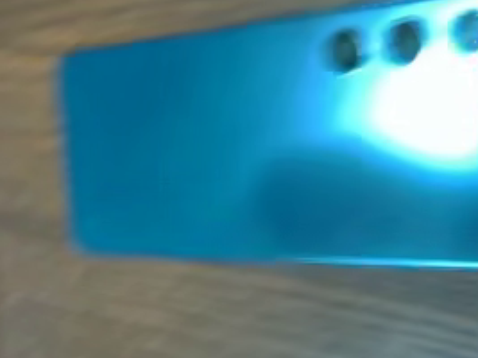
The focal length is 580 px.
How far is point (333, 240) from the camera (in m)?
0.174
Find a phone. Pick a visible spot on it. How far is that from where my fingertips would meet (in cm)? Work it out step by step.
Where the fingertips would meet: pixel (240, 347), depth ≈ 9.5 cm
Phone: pixel (299, 145), depth ≈ 17.5 cm
Forward = object depth − fingertip depth = 17.5 − 9.5 = 8.0 cm
Right of the fingertips ≈ 1.8 cm
Down from the fingertips ≈ -3.1 cm
Distance = √(forward² + right² + down²) = √(8.0² + 1.8² + (-3.1)²) = 8.8 cm
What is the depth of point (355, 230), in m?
0.170
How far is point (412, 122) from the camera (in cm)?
16.0
